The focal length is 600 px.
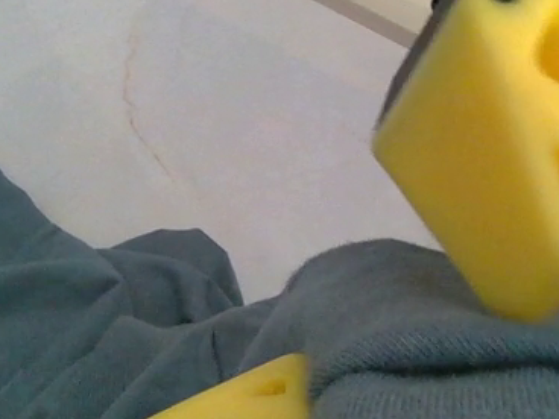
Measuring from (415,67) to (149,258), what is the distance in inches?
9.76

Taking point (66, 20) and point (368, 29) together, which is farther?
point (368, 29)

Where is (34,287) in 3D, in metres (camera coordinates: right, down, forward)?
(-0.113, 0.036, 0.285)

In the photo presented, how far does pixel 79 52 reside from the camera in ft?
1.537

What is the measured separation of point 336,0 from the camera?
67.5 cm

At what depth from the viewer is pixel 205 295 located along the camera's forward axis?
30.5cm

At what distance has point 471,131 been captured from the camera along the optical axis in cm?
6.9

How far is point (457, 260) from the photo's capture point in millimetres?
75

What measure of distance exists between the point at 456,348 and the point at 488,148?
23mm

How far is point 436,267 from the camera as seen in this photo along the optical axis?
88 mm

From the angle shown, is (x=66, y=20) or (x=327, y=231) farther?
(x=66, y=20)

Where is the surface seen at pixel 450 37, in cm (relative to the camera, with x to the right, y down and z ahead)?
(2.1, -2.1, 7.0)

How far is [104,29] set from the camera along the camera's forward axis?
49.5 cm

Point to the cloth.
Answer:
(540, 410)

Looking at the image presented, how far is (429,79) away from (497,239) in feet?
0.072

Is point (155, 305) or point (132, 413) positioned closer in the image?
point (132, 413)

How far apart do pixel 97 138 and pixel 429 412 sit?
0.390 m

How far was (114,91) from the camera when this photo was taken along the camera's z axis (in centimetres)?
45.2
